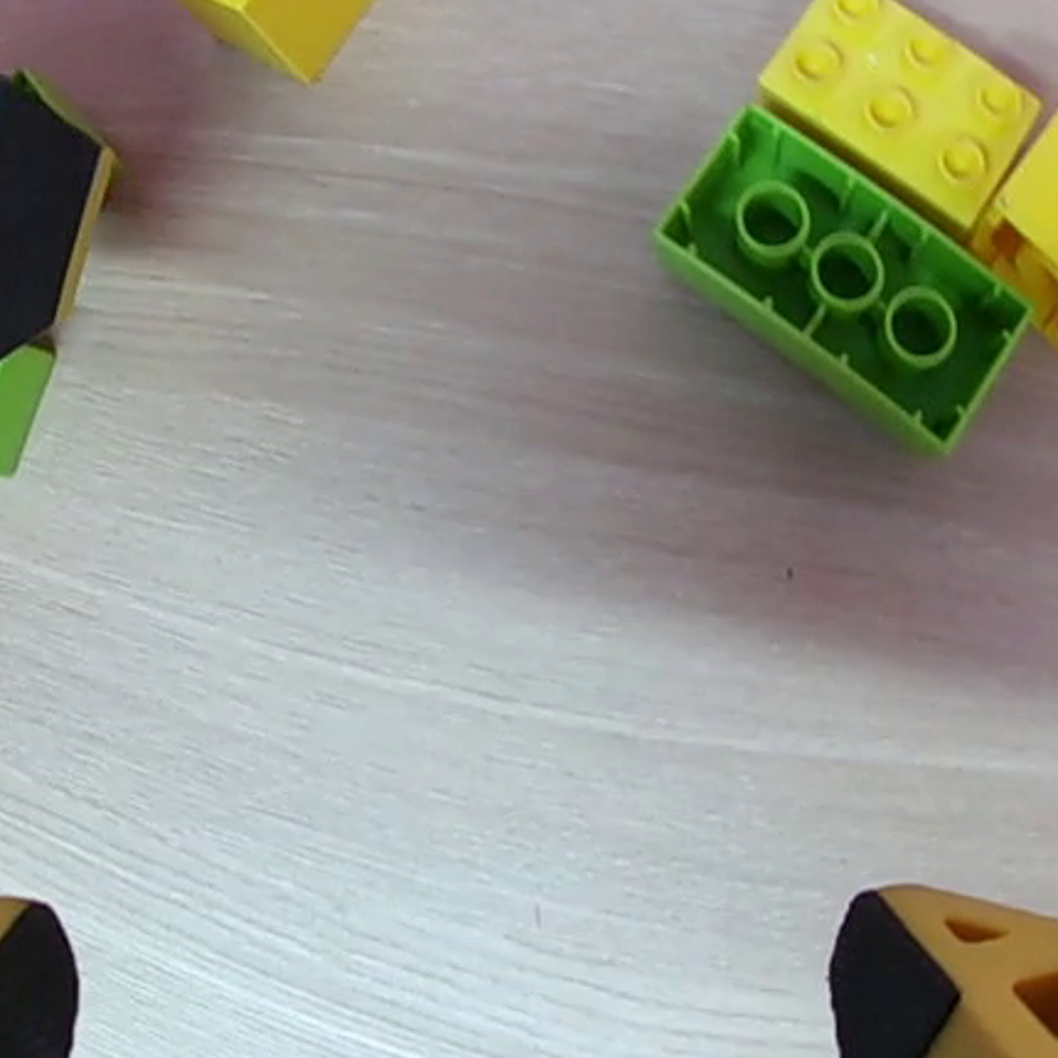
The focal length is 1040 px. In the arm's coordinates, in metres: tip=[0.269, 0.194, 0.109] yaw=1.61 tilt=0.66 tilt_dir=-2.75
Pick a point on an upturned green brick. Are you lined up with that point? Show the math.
Upturned green brick: pixel (845, 276)
Going straight down, the gripper lands at: (592, 779)
Offset right in the image ≈ 0.050 m
Offset up in the image ≈ 0.090 m
Image right, in the arm's axes = (cos(yaw), sin(yaw)) = (cos(1.61), sin(1.61)) = (-0.039, 0.999)
Image up, in the arm's axes = (-sin(yaw), cos(yaw)) = (-0.999, -0.039)
Move = offset right × image right + offset up × image up = 0.050 × (-0.039, 0.999) + 0.090 × (-0.999, -0.039) = (-0.092, 0.046) m
Goal = tip + move = (0.269, 0.194) + (-0.092, 0.046) = (0.177, 0.240) m
Length of the move = √((-0.092)² + 0.046²) = 0.103 m
Lined up (within 0.02 m)? 0.103 ≥ 0.02, so no
